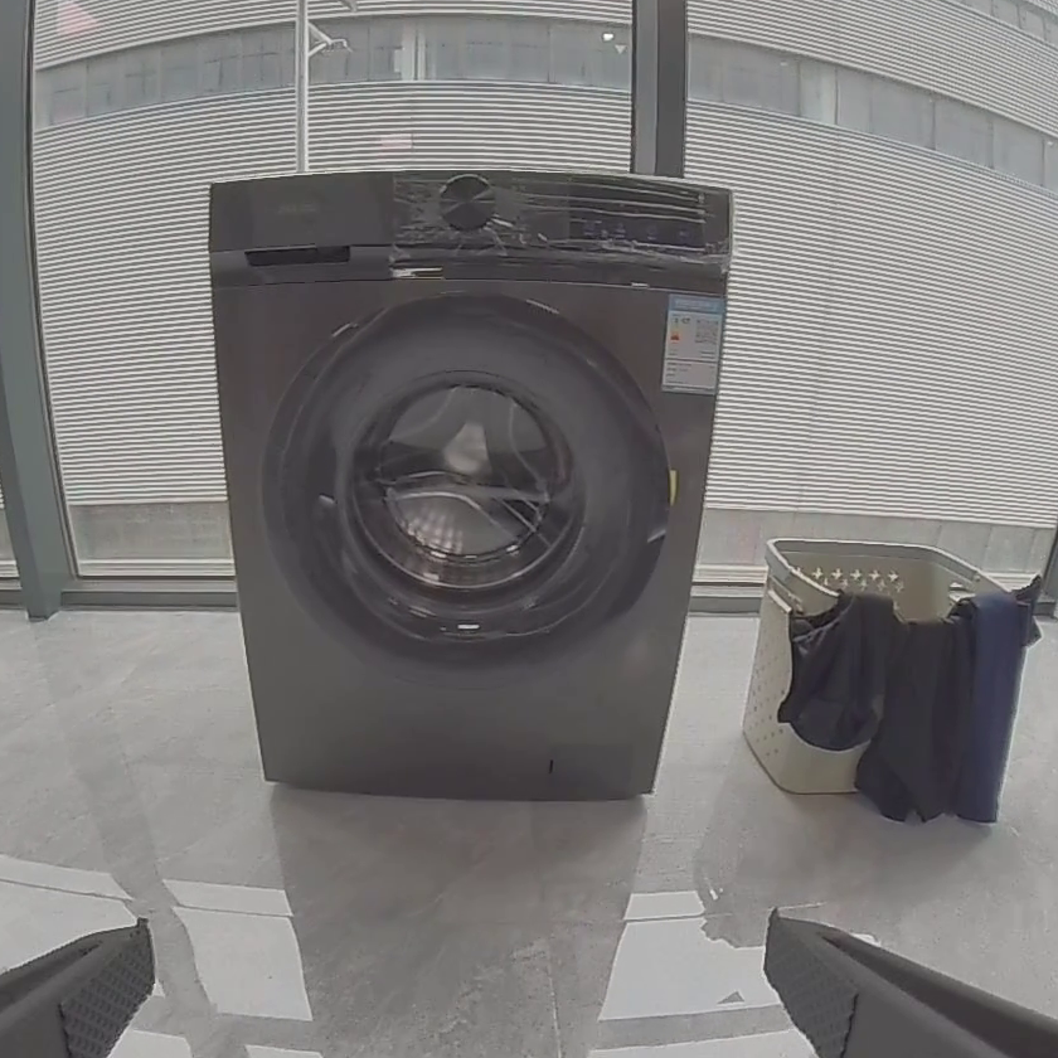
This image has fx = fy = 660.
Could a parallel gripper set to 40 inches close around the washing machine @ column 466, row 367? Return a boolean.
true
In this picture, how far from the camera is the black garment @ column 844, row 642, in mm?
776 millimetres
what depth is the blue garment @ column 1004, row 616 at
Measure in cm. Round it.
76 centimetres
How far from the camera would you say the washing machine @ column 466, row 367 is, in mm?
695 millimetres
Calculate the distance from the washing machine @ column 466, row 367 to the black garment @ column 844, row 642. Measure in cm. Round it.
59 centimetres
